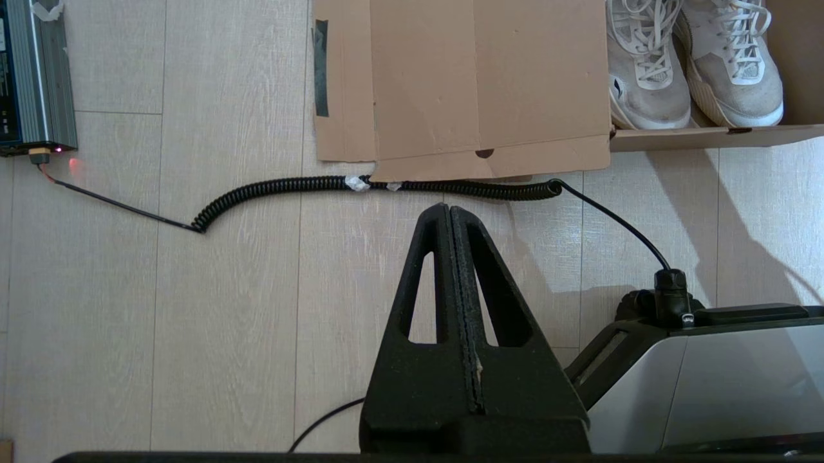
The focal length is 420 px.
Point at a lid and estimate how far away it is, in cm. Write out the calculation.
Location: (476, 76)
Opposite edges: (315, 91), (607, 85)
Size in pixels = √((607 − 315)² + (91 − 85)²) = 292 px
Physical size ≈ 39.5 cm
Distance from the camera = focal length × physical size ÷ size in pixels = 420 × 39.5 ÷ 292 = 56.8 cm
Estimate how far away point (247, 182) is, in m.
0.613
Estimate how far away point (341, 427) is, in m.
0.613
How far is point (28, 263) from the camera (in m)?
0.613
